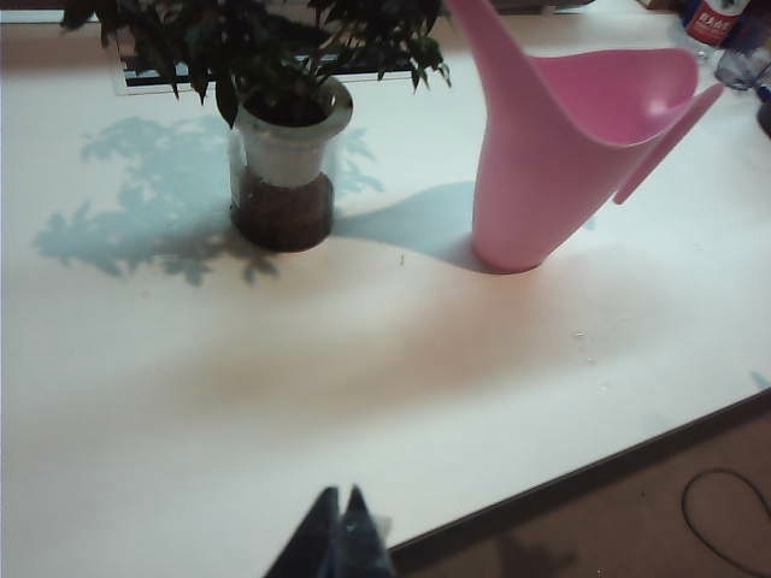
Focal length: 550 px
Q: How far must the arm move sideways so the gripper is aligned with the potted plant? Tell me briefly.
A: 7.0 centimetres to the left or so.
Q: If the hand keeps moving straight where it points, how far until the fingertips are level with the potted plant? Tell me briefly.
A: Still 29.8 centimetres.
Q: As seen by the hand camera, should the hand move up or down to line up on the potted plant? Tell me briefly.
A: Up, in the image.
